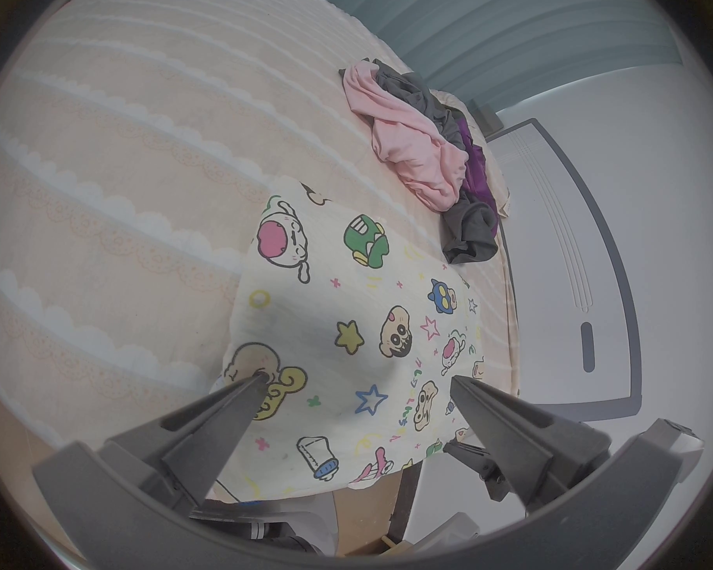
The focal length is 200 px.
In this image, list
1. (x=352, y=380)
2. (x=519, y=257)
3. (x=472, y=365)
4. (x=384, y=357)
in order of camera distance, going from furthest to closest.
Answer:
(x=519, y=257)
(x=472, y=365)
(x=384, y=357)
(x=352, y=380)

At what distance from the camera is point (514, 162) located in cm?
78.6

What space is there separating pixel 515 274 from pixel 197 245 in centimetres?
91.2

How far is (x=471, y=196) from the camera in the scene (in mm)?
353

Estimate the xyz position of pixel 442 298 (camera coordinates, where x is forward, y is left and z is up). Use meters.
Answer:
(0.224, -0.100, -0.016)

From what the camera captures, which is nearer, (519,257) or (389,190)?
(389,190)

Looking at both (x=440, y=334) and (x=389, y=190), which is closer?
(x=440, y=334)

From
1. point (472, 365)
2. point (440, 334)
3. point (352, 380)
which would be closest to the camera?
point (352, 380)

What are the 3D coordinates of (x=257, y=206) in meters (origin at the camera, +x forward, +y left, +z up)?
(0.138, 0.074, 0.059)

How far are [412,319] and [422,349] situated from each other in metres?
0.03

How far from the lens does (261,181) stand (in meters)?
0.14

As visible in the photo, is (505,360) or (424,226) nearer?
(424,226)

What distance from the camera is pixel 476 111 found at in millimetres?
1010

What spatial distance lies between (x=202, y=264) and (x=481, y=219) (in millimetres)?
352

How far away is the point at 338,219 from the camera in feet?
0.51

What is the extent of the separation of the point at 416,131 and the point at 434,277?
8.44 inches

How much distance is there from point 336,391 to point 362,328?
46 mm

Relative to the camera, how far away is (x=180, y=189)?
3.95 inches

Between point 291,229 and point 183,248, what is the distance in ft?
0.23

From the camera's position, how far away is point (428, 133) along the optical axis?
0.25 meters

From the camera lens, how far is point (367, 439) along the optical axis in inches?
4.91

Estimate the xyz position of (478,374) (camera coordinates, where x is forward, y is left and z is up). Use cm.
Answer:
(24.1, -16.8, -12.4)

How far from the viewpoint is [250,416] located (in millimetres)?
74
